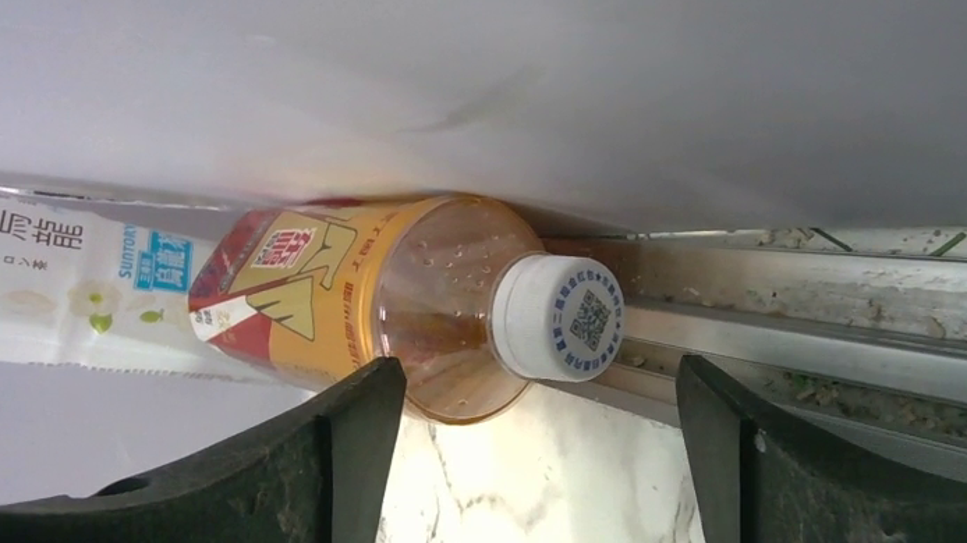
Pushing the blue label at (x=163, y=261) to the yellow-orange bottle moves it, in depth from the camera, closer
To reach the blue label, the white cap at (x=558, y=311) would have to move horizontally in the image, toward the left.
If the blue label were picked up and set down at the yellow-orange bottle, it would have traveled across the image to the right.
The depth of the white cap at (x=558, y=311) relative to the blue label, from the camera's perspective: closer.
